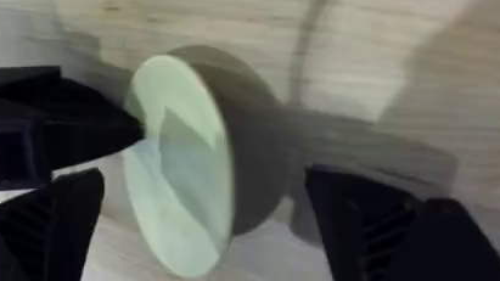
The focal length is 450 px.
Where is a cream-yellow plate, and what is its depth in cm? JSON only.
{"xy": [178, 163], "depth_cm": 23.4}
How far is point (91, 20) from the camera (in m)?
0.267
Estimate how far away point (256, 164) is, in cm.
23.4
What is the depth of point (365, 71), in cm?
18.9
